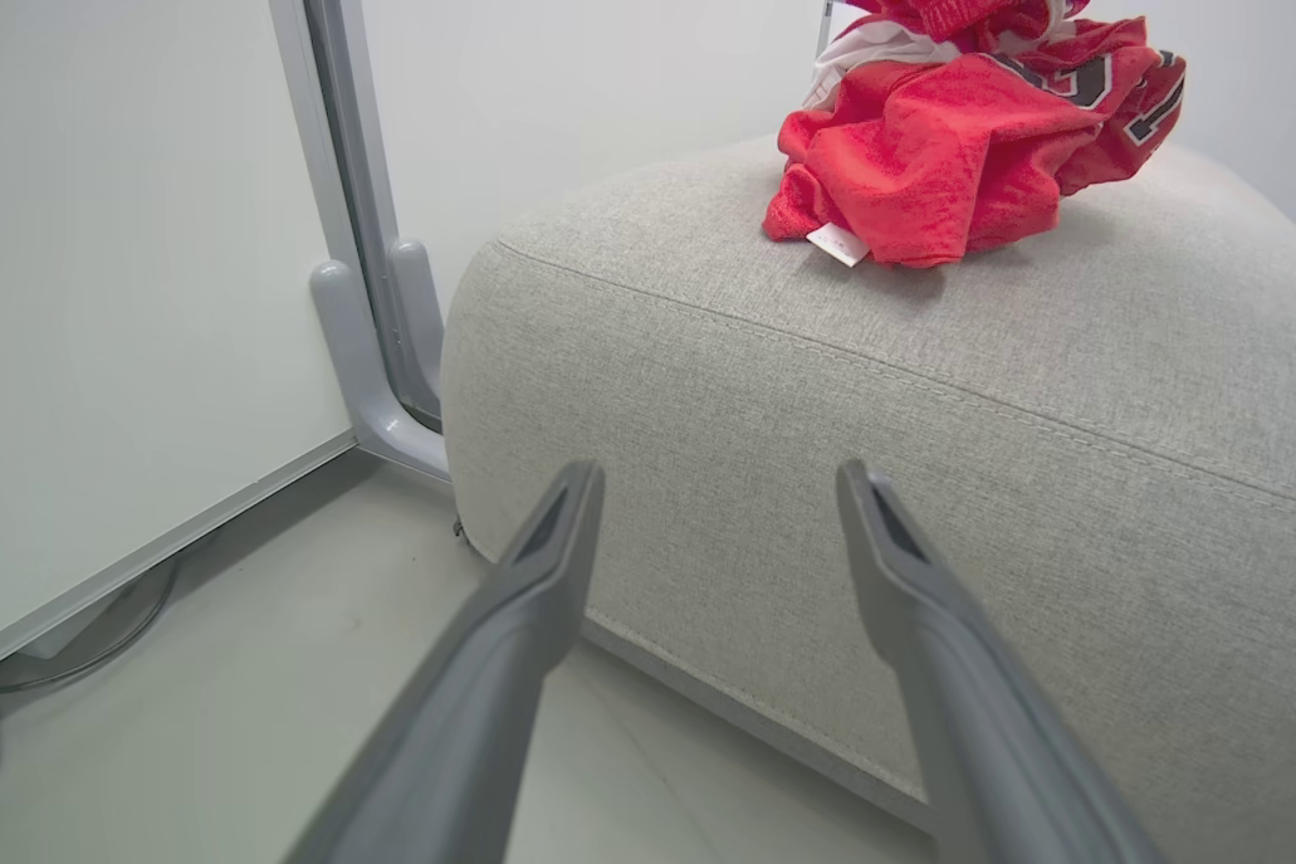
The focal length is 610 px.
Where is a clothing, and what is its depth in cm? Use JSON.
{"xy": [967, 125], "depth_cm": 25.0}
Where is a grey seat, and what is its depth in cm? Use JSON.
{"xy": [1067, 416], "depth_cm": 23.3}
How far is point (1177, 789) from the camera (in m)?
0.24
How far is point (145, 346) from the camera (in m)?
0.42
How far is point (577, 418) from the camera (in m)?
0.32
